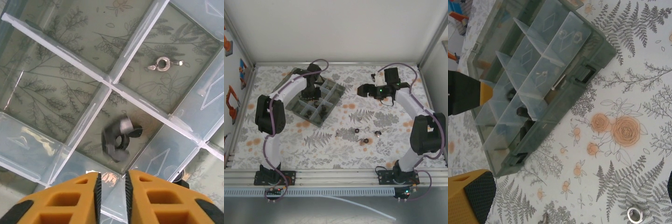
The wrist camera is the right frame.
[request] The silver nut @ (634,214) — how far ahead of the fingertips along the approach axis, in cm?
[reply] 7.4 cm from the fingertips.
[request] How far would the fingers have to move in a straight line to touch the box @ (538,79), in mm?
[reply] 234 mm in a straight line.
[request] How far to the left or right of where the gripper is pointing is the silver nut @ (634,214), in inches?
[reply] Just about 2.5 in to the right.
